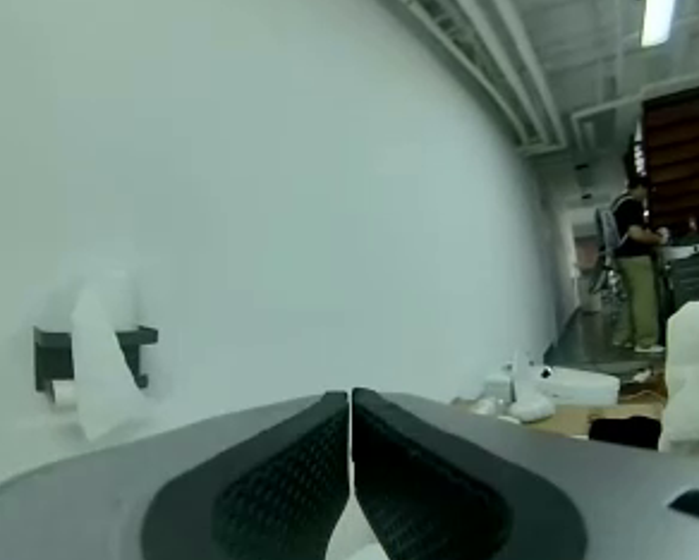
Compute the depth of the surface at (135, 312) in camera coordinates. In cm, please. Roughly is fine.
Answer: The surface at (135, 312) sits about 54 centimeters away.
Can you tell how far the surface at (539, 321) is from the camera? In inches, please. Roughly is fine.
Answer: I'd estimate 129 inches.
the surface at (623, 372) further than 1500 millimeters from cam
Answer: yep
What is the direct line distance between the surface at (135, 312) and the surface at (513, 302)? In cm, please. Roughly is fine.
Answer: Somewhere around 252 centimeters.
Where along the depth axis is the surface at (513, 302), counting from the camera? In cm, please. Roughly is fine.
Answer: Around 254 centimeters.
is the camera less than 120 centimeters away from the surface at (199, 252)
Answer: yep
